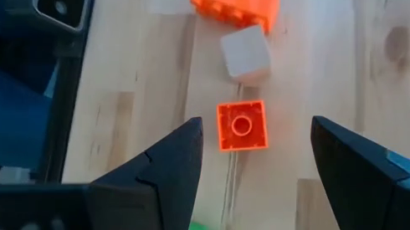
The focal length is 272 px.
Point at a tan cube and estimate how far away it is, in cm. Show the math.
Pixel: (244, 56)
Edges: (225, 65), (268, 52)
Span in pixels = √((268 − 225)² + (65 − 52)²) = 45 px
Actual span ≈ 3.0 cm
Depth = focal length × actual span / span in pixels = 272 × 3.0 / 45 = 18.1 cm
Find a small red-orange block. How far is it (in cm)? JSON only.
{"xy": [241, 125], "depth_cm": 18.2}
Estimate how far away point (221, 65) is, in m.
0.211
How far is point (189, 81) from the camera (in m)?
0.211
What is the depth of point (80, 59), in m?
0.222
